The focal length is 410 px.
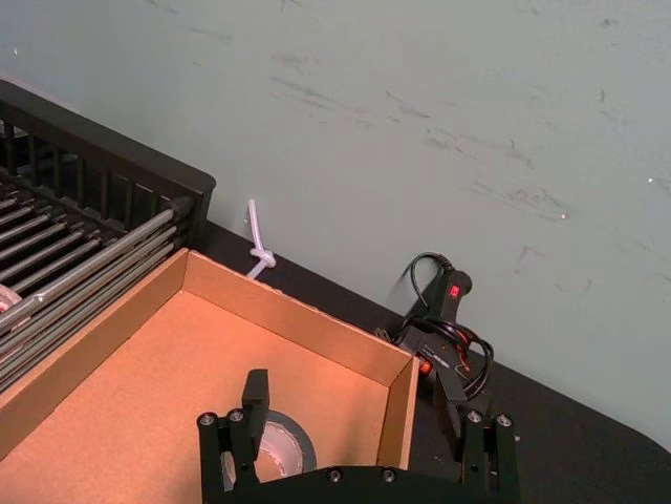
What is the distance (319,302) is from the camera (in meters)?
0.384

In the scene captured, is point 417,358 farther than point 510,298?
No

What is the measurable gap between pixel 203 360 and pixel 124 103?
27.0cm

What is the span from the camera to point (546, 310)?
14.64 inches

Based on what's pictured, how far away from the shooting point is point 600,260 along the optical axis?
1.111 ft

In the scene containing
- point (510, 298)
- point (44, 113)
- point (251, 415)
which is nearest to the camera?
point (251, 415)

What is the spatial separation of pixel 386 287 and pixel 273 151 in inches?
6.59

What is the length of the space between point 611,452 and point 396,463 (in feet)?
0.788

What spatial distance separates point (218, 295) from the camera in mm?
327

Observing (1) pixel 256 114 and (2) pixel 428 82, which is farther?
(1) pixel 256 114

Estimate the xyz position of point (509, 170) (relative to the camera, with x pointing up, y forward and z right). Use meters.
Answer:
(0.069, 0.326, 0.135)

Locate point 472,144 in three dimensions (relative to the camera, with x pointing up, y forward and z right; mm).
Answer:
(90, 324, 106)

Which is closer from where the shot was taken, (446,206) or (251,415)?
(251,415)

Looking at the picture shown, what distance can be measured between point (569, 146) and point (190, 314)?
31.4 cm

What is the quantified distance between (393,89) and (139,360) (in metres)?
0.270

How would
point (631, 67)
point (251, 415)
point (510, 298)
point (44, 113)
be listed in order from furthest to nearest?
point (510, 298) > point (44, 113) > point (631, 67) > point (251, 415)

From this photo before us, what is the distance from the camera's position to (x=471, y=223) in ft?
1.161

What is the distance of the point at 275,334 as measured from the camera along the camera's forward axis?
331 mm

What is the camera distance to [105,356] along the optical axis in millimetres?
263

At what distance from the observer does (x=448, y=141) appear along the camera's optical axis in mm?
328

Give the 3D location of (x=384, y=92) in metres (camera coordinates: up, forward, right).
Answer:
(0.130, 0.325, 0.036)

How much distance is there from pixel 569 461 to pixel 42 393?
0.375 meters

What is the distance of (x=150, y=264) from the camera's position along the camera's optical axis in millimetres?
280
